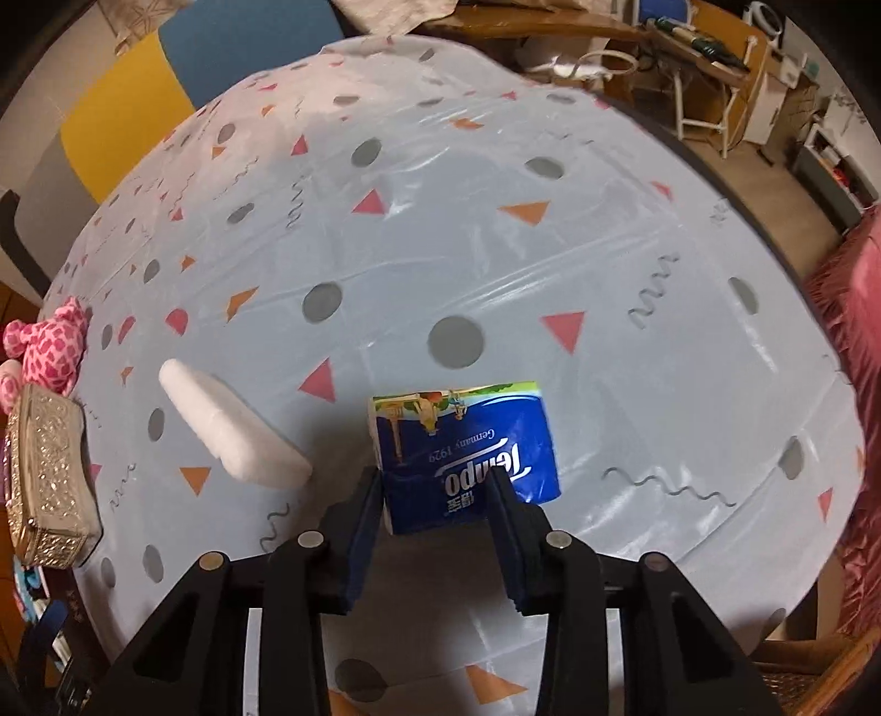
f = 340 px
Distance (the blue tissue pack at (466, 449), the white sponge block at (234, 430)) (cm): 10.2
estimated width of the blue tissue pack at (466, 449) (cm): 7.2
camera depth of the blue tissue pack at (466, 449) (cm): 12.8
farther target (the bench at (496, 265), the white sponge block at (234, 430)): bench
